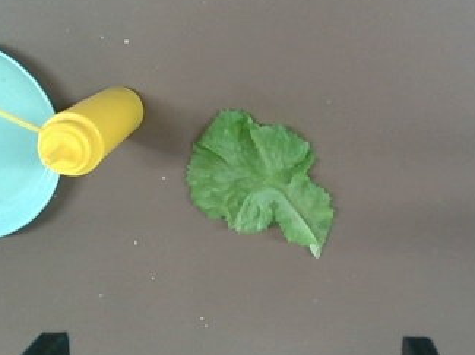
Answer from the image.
Is the yellow squeeze bottle at (78,138)'s pixel x-coordinate greater than half the image width? -> No.
Copying the photo's arrangement of the yellow squeeze bottle at (78,138) and the lettuce leaf onto a shelf, which side would the lettuce leaf occupy, left or right? -> Right.
